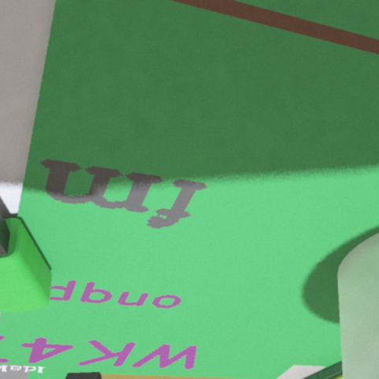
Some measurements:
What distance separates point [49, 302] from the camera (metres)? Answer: 0.217
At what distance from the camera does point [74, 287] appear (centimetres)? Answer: 20.8
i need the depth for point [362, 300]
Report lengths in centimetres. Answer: 18.5
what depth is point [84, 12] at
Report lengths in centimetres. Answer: 11.5
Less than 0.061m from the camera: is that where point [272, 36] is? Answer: no
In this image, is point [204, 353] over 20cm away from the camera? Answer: yes
